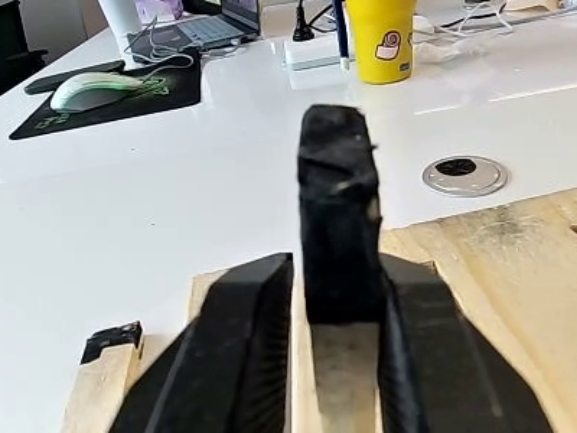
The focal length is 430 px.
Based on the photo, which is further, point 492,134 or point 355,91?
point 355,91

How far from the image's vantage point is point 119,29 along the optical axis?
1133 mm

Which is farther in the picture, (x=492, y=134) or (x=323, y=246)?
(x=492, y=134)

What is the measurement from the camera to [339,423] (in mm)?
84

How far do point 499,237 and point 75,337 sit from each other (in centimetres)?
23.0

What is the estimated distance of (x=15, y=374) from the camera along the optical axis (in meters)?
0.230

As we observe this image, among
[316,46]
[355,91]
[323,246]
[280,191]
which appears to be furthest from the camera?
[316,46]

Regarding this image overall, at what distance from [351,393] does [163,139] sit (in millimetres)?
453

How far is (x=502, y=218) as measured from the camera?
22.1 centimetres

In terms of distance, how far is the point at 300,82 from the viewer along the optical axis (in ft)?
1.929

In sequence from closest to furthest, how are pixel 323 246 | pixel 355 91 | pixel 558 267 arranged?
pixel 323 246 → pixel 558 267 → pixel 355 91

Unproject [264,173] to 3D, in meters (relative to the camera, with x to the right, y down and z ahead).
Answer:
(-0.020, -0.036, 0.375)

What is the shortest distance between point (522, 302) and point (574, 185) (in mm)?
150

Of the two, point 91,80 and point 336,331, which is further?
point 91,80

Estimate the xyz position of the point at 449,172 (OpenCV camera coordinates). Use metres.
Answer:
(0.119, -0.032, 0.314)

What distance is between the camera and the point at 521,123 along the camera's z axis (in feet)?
1.208

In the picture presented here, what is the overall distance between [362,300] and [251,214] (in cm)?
25.4

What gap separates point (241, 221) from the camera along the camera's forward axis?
1.038ft

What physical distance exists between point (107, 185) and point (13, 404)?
23.3 cm

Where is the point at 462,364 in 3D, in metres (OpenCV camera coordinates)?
(0.024, 0.020, 0.058)

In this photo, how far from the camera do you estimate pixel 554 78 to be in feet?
1.451

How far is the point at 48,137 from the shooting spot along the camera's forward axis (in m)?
0.568
